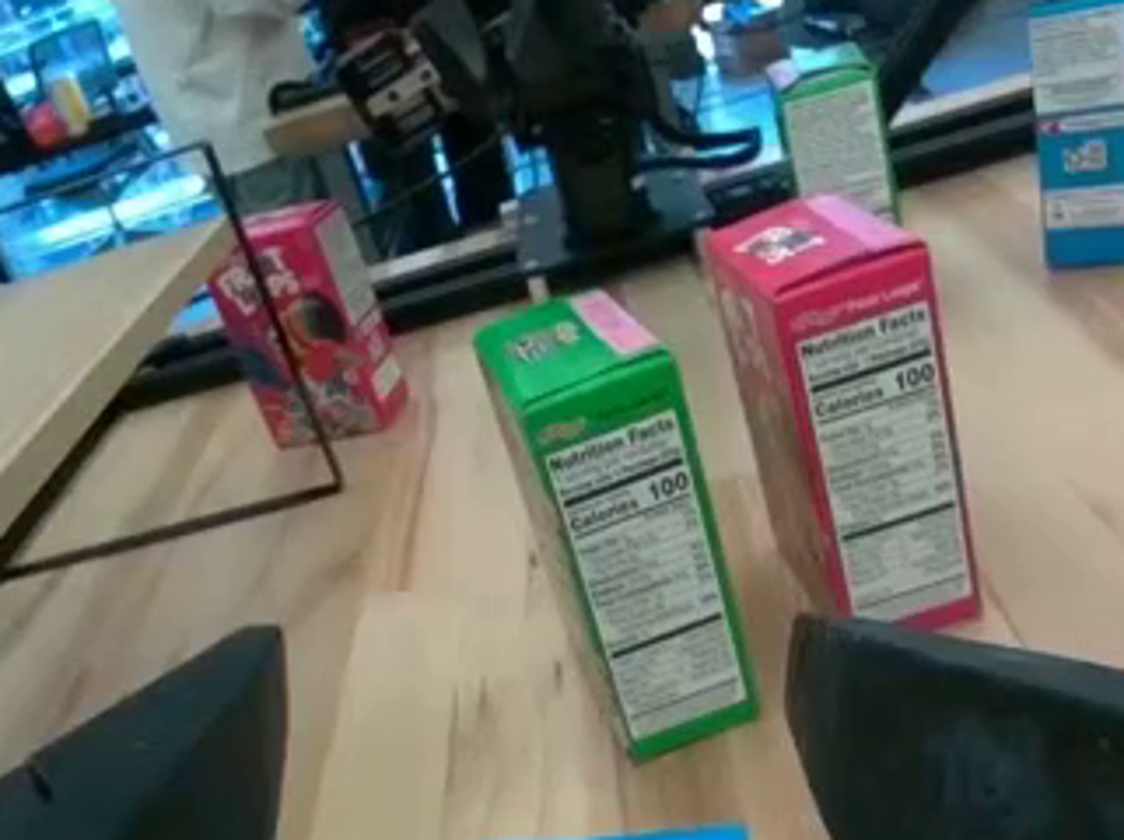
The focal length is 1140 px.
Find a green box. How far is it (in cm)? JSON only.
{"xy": [583, 379], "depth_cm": 29.7}
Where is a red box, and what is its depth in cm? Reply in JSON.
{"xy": [302, 236], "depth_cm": 58.1}
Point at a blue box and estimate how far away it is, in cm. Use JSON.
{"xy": [1104, 5], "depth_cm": 47.5}
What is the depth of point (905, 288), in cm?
30.2
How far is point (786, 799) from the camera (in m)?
0.317
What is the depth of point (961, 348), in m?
0.506
